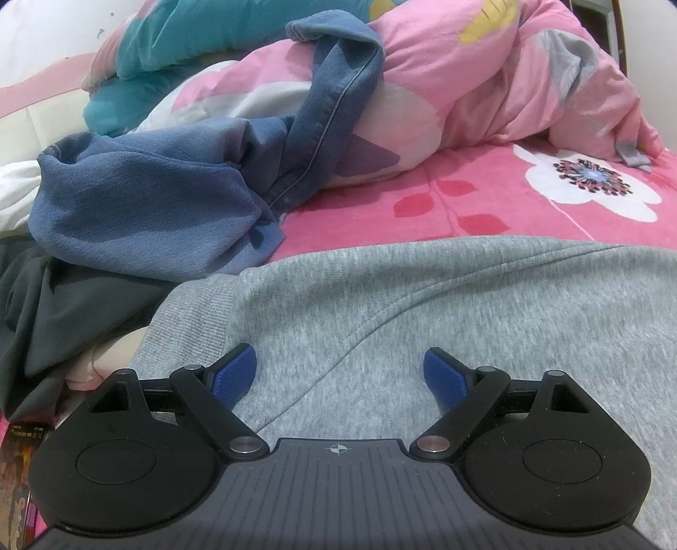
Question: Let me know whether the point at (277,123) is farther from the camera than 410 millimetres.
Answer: no

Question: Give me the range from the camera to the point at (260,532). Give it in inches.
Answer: 1.5 inches

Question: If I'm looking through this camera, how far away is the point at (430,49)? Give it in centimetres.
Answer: 26.9 centimetres

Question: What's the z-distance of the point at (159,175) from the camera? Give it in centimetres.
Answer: 17.0 centimetres

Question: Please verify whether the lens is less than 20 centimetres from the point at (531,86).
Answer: no

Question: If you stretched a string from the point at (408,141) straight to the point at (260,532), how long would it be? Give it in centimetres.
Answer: 37.3 centimetres

